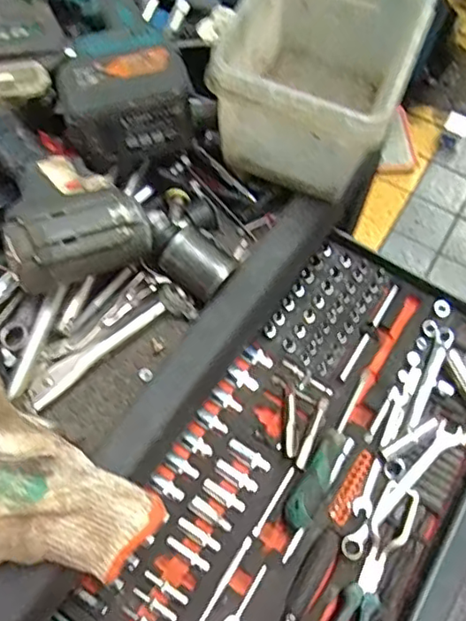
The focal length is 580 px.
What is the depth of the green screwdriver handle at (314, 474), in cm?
64.3
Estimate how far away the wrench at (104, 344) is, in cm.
51.9
